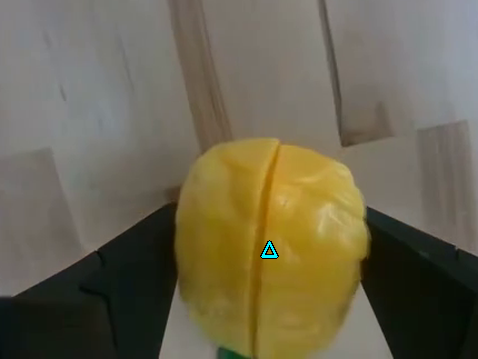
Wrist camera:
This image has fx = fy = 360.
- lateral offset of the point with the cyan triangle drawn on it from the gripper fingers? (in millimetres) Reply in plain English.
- About 4 mm to the left, I think.
